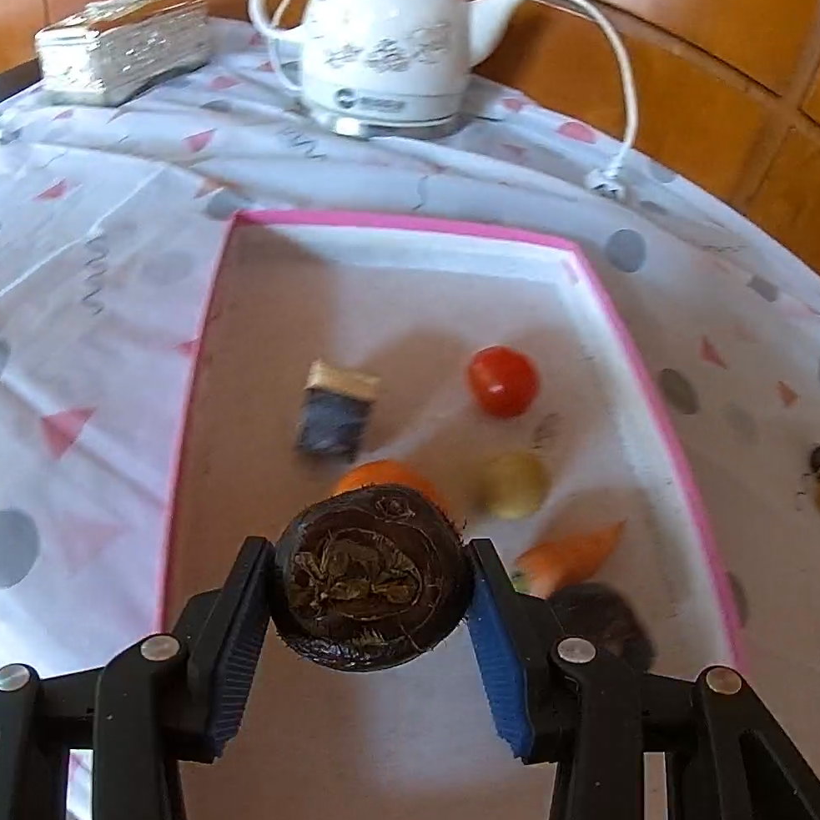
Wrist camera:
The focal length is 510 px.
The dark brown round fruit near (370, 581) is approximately 42 millimeters in width.
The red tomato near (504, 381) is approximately 30 millimeters in width.
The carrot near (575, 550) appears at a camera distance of 166 millimeters.
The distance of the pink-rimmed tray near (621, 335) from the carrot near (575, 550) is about 115 millimeters.
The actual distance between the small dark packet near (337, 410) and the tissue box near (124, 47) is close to 472 millimeters.
